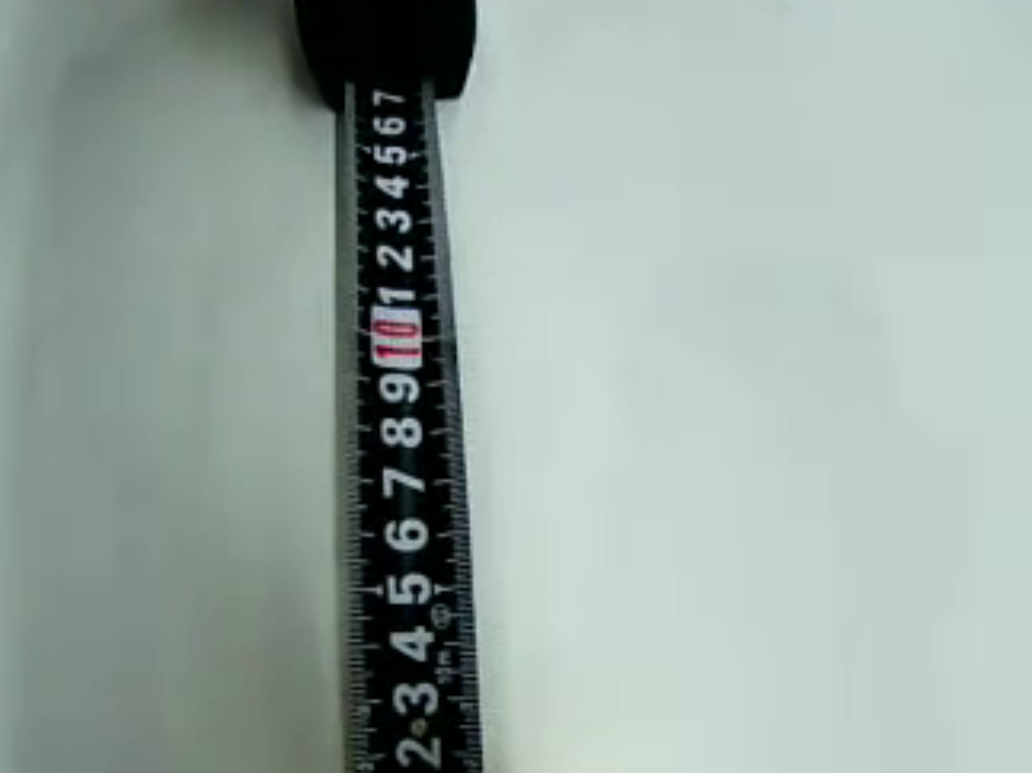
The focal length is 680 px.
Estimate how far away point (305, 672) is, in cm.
12.9
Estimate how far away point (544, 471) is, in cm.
13.6
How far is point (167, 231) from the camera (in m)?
0.15
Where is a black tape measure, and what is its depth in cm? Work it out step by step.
Location: (410, 618)
Endpoints: (343, 481), (465, 475)
Span in pixels = √((465 − 343)² + (481 − 475)²) = 122 px
Actual span ≈ 2.3 cm
Distance from the camera = focal length × actual span / span in pixels = 680 × 2.3 / 122 = 12.8 cm
